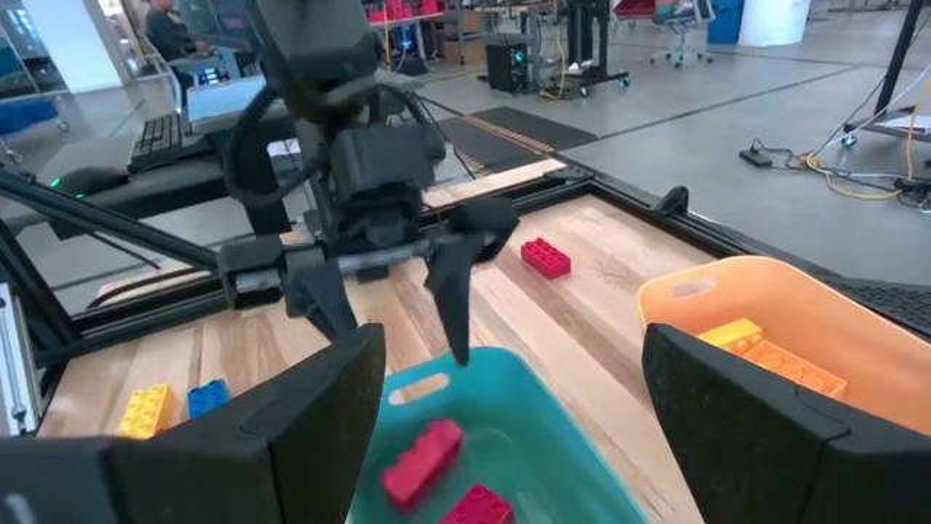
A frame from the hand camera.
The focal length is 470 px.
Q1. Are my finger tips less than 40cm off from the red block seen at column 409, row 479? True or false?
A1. true

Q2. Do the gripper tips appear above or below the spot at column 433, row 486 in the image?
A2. above

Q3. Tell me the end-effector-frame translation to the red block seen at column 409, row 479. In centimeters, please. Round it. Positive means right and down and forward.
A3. [-5, 20, 15]

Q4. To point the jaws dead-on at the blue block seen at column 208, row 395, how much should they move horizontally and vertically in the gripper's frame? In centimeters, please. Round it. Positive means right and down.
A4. [-25, 21]

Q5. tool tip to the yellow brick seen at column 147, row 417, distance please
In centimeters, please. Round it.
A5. 44

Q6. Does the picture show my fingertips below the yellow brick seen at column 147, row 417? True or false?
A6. false

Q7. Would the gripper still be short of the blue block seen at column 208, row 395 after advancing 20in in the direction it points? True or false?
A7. false

